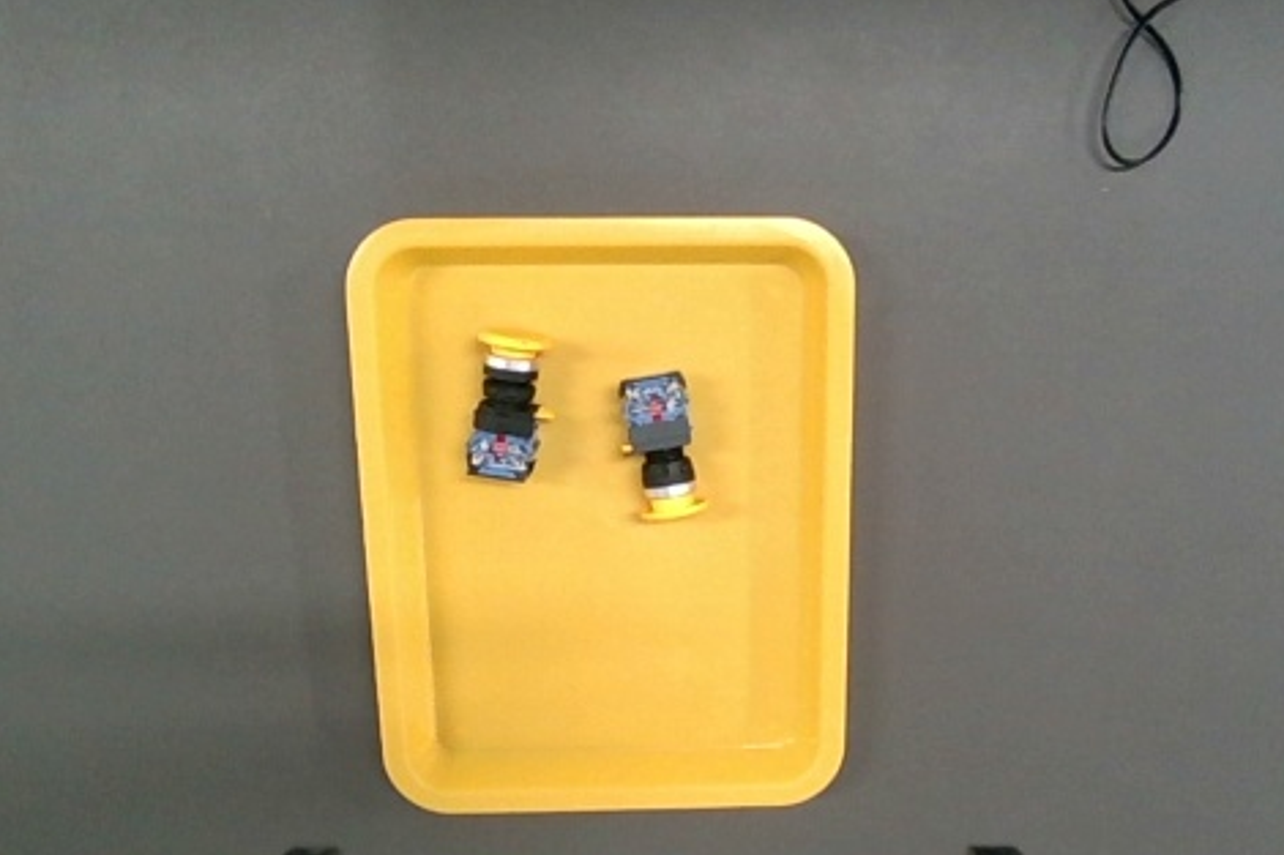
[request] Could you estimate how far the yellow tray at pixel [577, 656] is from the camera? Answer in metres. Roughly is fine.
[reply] About 0.63 metres.
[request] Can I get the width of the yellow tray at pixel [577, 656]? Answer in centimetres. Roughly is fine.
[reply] Somewhere near 27 centimetres.
